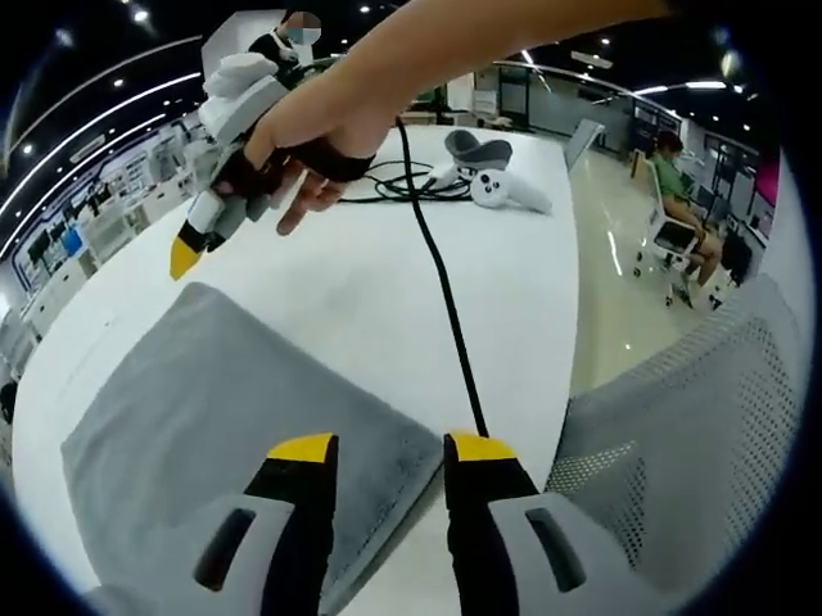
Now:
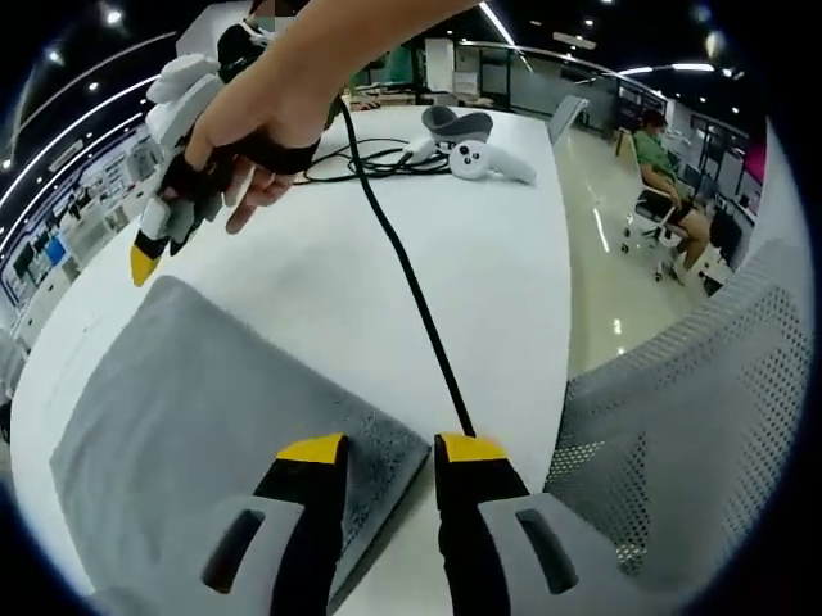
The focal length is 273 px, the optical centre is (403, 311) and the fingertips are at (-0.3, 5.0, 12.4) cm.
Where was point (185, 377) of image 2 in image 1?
[218, 380]
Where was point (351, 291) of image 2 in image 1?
[382, 308]
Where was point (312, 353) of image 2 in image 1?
[345, 365]
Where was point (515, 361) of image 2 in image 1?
[526, 377]
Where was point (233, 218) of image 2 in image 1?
[284, 220]
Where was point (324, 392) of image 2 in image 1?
[358, 397]
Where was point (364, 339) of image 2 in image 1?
[394, 351]
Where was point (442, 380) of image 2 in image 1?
[462, 388]
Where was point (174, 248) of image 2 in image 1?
[213, 245]
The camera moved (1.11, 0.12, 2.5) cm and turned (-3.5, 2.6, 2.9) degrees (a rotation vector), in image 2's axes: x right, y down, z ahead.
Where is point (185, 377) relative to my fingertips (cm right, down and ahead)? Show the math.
Same point in image 1: (218, 380)
Lens distortion: too large to triangulate
Depth by eye ~ 16.7 cm
Right of the camera ~ -18.0 cm
Down from the camera ~ 5.5 cm
Offset = (right, down, depth) - fingertips = (-18.0, 5.5, 16.7) - (-0.3, 5.0, 12.4) = (-17.7, 0.5, 4.3) cm
Would closing now pinch that exact spot? no
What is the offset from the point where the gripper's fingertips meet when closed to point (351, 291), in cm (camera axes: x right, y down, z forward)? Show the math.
Same point in image 1: (382, 308)
Lens distortion: small
With the camera's turn undone = (382, 308) rotated by (3.5, -2.6, -2.9) degrees = (369, 293)
Disparity in x = 369 - 351 = 18 px
Pixels from centre = 369 - 403 = -34 px
Depth = (focal length * move right - pixels from centre * move ahead) / disparity = (273 * 1.11 - (-34) * 2.5) / 18 = (303.03 - (-85)) / 18 = 388.03 / 18 = 21.6 cm
Right of the camera = (x - centre x) * depth / focal length = (351 - 403) * 21.6 / 273 = -4.1 cm
Down from the camera = (y - centre y) * depth / focal length = (291 - 311) * 21.6 / 273 = -1.6 cm
Offset = (right, down, depth) - fingertips = (-4.1, -1.6, 21.6) - (-0.3, 5.0, 12.4) = (-3.8, -6.6, 9.2) cm
Would closing now pinch that exact spot? no
